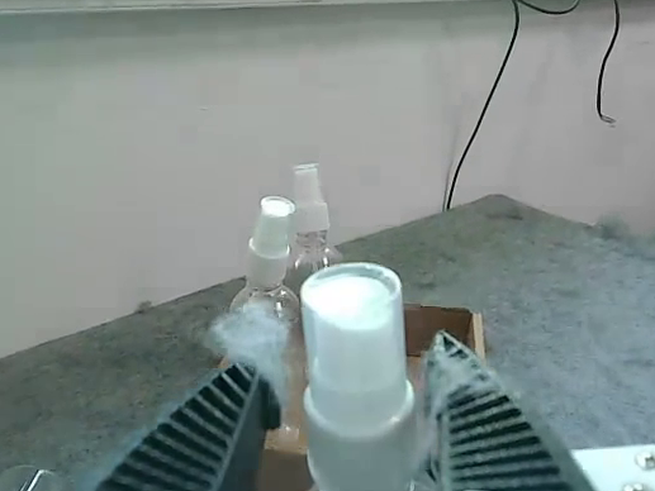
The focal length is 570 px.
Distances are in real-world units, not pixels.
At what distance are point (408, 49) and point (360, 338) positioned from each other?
54.1 centimetres

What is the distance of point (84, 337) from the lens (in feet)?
1.506

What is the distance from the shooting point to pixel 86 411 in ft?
1.222

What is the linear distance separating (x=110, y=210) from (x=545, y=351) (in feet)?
1.168

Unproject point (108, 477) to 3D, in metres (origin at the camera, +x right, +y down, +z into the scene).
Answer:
(-0.033, 0.035, 0.085)

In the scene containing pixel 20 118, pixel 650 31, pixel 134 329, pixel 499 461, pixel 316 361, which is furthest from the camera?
pixel 650 31

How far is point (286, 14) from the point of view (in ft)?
1.644

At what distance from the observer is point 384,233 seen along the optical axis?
0.658 m

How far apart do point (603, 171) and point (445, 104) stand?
342 mm

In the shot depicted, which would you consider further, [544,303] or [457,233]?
[457,233]

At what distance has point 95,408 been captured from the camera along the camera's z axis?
1.236ft

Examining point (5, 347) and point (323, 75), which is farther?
point (323, 75)

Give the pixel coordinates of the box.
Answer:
(451, 324)

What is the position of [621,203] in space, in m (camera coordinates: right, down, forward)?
(0.456, -0.065, 0.921)

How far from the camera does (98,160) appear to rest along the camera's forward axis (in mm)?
442

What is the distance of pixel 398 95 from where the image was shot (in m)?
0.612

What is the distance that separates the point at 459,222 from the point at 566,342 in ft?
0.865

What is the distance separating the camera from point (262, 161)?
1.769ft
